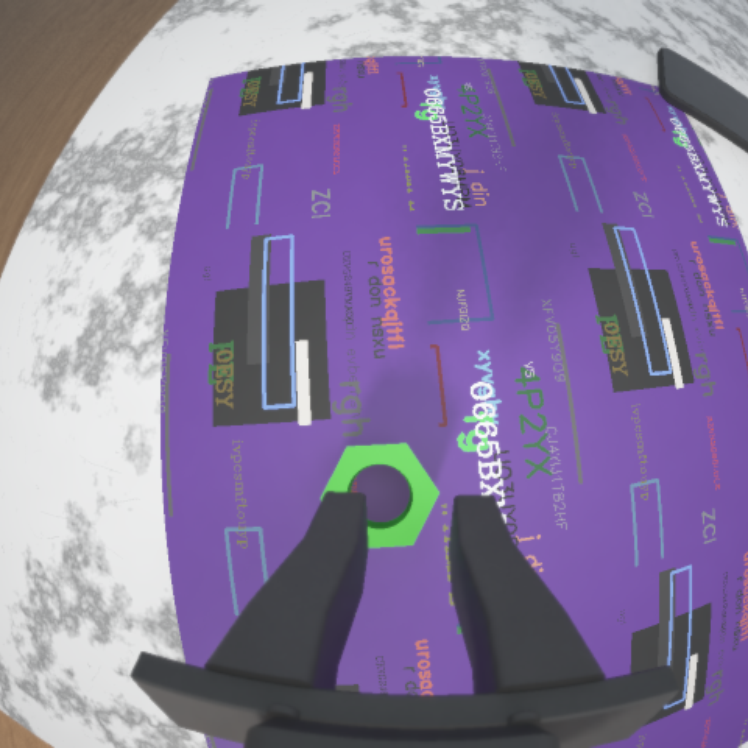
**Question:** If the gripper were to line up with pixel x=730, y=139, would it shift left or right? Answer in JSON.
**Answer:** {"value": "right"}

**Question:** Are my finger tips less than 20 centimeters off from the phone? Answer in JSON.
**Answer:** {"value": false}

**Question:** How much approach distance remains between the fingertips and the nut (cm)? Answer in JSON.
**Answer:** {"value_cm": 3.0}

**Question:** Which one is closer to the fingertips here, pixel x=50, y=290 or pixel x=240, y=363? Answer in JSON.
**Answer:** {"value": "pixel x=240, y=363"}

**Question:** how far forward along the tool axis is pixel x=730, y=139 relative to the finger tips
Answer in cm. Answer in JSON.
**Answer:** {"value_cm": 17.1}

